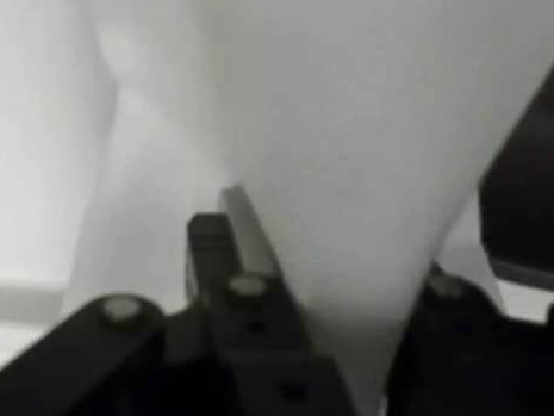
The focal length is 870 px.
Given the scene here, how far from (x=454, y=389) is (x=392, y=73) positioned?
52mm

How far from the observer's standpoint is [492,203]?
31.4 cm

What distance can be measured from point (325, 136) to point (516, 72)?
1.23 inches

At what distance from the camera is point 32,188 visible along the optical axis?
0.333 meters

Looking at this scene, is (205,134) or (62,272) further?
(62,272)

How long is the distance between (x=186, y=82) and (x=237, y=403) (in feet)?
0.269

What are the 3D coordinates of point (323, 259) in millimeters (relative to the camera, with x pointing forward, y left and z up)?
(149, -7, -8)

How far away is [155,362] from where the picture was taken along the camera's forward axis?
11.8 cm

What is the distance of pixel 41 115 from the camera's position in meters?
0.322

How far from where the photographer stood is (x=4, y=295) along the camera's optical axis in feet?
1.122

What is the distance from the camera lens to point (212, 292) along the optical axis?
5.11 inches

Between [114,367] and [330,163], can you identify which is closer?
[114,367]

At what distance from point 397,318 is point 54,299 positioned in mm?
231

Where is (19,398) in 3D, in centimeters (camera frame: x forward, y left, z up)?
(10.0, 3.0, -2.2)

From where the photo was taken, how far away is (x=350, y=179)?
0.148m

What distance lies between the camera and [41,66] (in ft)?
1.032

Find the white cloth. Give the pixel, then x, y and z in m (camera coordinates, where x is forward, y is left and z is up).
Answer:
(307, 42), at (0.150, -0.005, 0.028)

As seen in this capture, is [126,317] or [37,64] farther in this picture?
[37,64]
